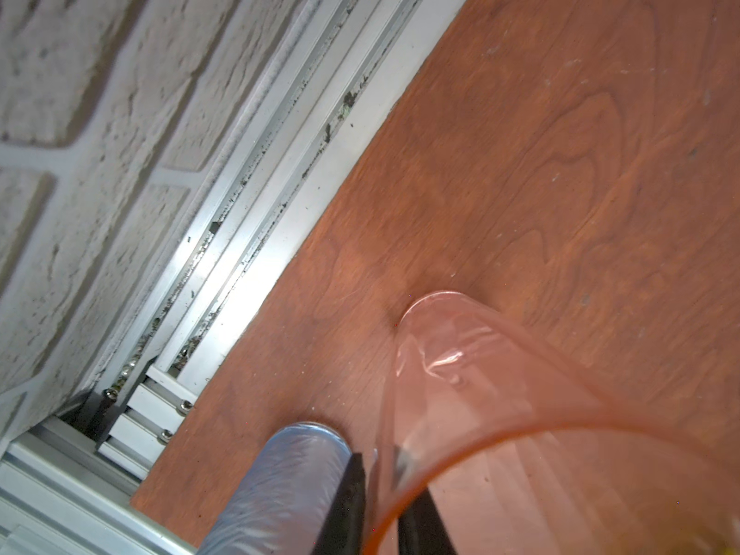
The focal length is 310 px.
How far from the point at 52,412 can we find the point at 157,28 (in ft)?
0.90

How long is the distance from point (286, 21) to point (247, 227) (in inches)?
4.76

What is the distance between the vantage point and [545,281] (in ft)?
0.61

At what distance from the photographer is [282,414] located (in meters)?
0.21

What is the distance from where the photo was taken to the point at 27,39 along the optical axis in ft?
0.32

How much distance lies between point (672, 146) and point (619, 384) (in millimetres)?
136

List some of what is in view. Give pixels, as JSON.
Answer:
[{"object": "pink tumbler", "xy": [499, 409]}]

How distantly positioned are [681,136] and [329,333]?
0.23 m

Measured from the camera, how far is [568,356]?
0.19 m

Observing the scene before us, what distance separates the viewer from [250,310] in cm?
21.1

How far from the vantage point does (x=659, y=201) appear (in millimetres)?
174

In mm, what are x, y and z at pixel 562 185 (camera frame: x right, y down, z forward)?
(111, -49, 177)

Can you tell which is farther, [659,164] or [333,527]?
[659,164]

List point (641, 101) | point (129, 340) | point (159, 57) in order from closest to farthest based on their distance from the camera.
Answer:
point (159, 57)
point (641, 101)
point (129, 340)

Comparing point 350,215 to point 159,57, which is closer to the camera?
point 159,57

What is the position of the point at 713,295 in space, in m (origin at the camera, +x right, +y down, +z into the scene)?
(0.212, 0.010, 0.181)

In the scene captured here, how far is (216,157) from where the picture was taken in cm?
22.2

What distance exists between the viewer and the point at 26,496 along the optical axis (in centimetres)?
23.5
